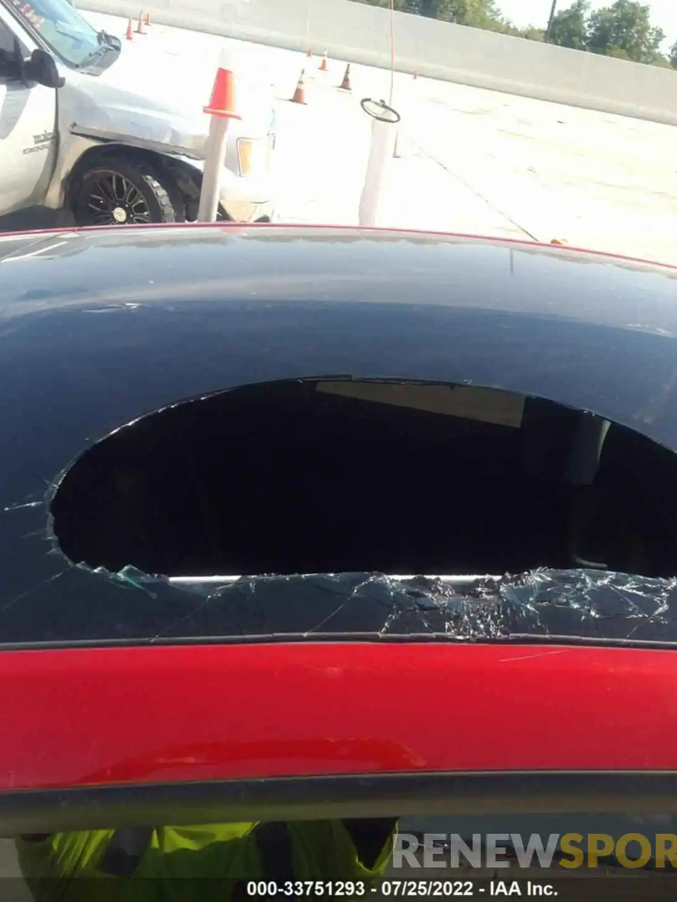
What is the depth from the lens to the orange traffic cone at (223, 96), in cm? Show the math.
Edges: (220, 67), (221, 118)
Actual span across the view ≈ 27.8 cm
Span in the image = √((221 - 220)² + (118 - 67)²) = 51 px
Focal length ≈ 980 px
Distance = focal length × actual span / span in the image = 980 × 27.8 / 51 = 534.2 cm
